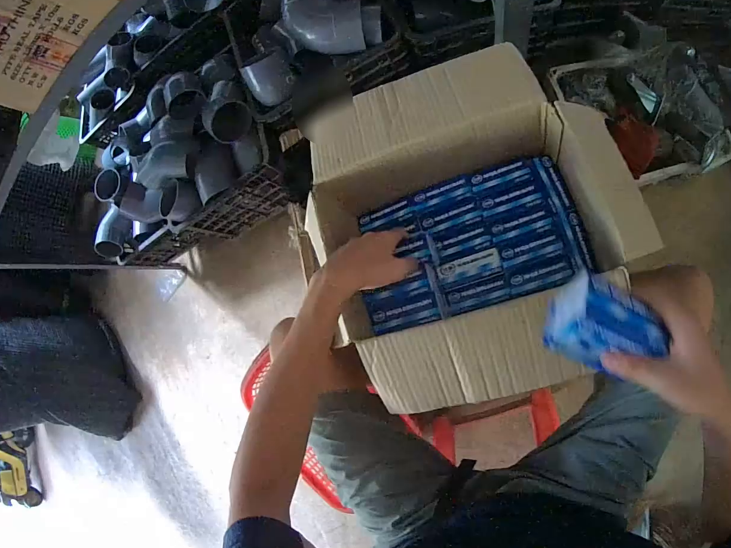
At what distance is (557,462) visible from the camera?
0.393m

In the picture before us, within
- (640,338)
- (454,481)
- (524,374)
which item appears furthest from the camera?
(454,481)

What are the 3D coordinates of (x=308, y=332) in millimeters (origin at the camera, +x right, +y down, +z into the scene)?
(-58, 58, 366)

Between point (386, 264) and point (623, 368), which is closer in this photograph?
point (623, 368)

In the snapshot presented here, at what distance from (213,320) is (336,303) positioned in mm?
935

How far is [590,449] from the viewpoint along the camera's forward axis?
1.216 feet

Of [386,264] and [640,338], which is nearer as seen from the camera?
[640,338]

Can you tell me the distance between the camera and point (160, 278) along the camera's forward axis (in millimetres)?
1257

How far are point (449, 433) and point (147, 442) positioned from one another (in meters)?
1.390

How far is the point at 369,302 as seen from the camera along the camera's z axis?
524 mm

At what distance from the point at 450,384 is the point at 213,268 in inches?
38.40

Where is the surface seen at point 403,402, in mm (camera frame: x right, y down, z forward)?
(46, 160, 436)

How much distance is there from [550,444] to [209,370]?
1.089 meters

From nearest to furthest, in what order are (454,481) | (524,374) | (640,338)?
1. (640,338)
2. (524,374)
3. (454,481)

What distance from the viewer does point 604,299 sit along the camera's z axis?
0.244 metres

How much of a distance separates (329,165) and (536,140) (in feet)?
0.994

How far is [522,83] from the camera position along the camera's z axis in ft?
1.274

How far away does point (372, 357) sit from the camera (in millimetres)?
433

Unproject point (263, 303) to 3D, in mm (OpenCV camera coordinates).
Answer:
(-316, 90, 1105)

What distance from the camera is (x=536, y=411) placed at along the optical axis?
681 millimetres

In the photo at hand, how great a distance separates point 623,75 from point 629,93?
0.046 meters

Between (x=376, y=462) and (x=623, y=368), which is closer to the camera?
(x=623, y=368)

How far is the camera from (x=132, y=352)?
1.329m
